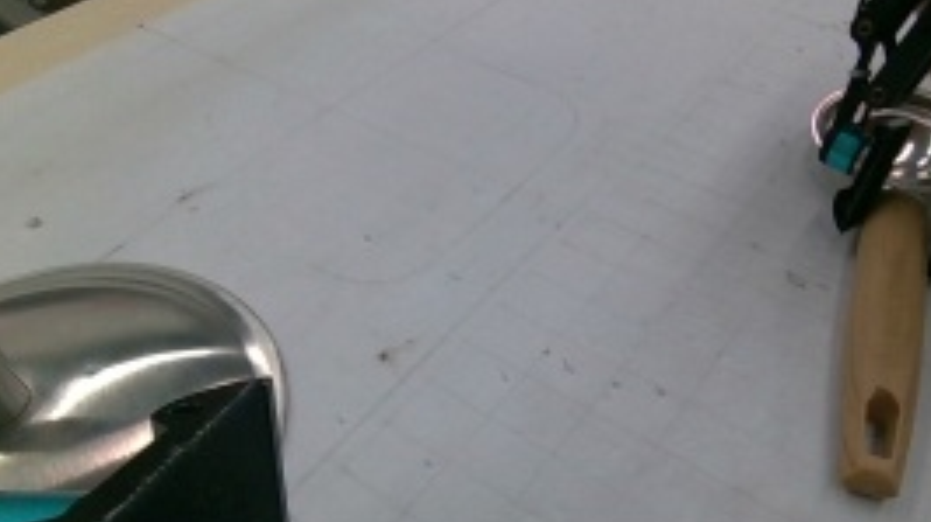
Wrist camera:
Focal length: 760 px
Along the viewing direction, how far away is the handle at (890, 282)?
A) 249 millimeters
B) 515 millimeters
A
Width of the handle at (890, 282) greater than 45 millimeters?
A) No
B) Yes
A
